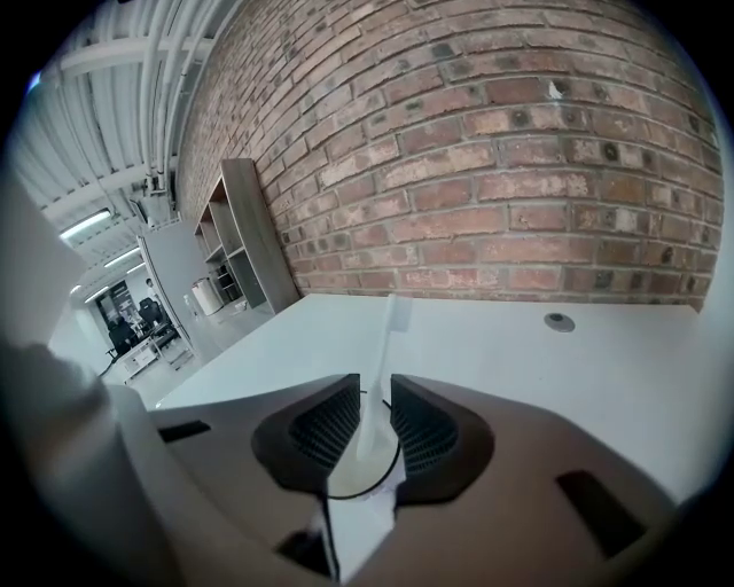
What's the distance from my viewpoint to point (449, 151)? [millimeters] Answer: The camera is 238 mm from point (449, 151).
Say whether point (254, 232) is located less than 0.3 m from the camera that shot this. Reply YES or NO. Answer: NO
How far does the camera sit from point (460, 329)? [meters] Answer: That's 0.289 m.
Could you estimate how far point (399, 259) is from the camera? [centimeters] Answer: Close to 39.4 cm.
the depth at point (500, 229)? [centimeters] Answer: Point (500, 229) sits about 25.8 cm away.
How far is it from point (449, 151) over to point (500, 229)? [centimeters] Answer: 16.5 cm or so.
